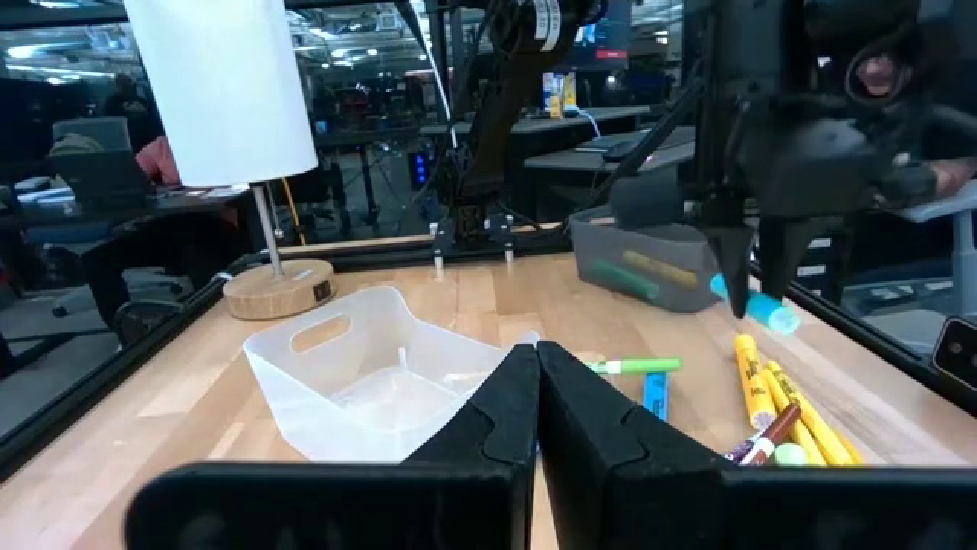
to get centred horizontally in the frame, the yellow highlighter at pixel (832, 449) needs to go left.
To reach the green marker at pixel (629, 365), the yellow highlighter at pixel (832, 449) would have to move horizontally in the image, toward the left.
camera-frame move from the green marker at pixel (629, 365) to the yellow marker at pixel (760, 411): 0.08 m to the right, 0.02 m down and 0.05 m back
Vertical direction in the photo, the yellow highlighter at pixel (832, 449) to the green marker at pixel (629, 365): up.
